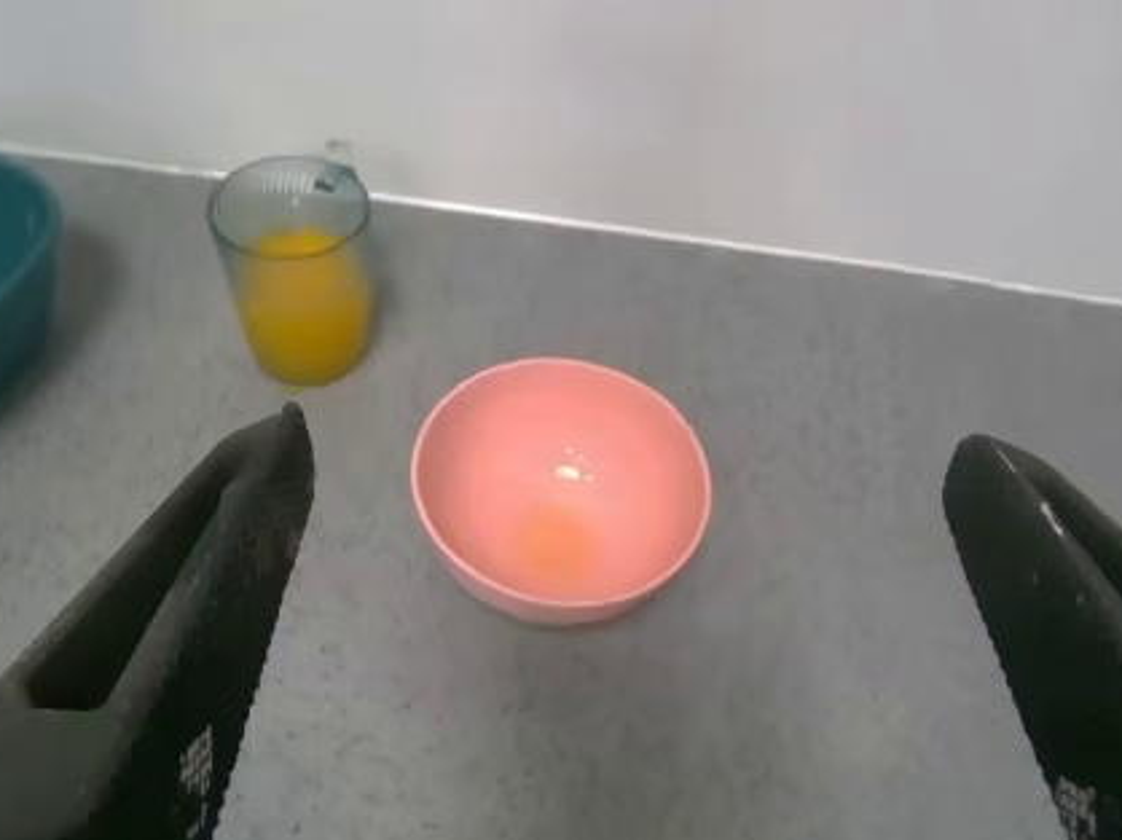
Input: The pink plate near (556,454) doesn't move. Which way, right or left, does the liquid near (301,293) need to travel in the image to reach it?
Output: Right.
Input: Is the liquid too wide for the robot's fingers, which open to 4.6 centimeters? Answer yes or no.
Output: Yes.
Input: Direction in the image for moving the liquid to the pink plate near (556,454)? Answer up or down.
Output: Down.
